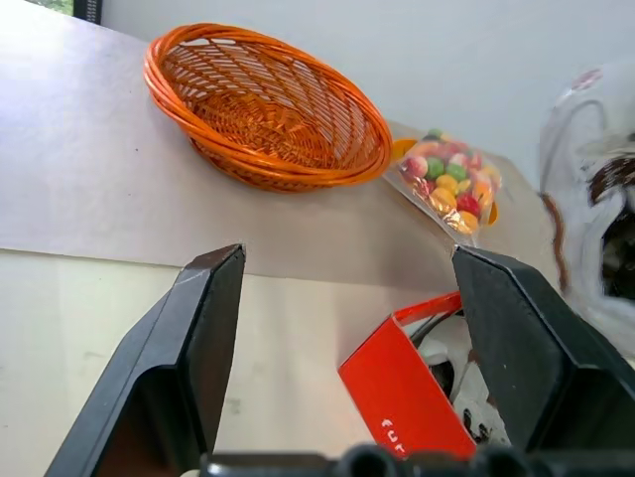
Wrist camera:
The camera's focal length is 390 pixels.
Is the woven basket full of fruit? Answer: No, the woven basket is empty.
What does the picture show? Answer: Two dark gripper fingers reach over a pale surface holding an orange wicker basket, a clear bag of colorful round candies and an open red box, with a clear plastic bag at the right.
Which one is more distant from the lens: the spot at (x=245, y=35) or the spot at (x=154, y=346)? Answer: the spot at (x=245, y=35)
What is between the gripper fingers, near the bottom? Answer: An open red box
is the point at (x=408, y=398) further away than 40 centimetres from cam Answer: no
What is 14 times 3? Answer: 14 times 3 is 42.
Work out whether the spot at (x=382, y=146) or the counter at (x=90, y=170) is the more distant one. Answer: the spot at (x=382, y=146)
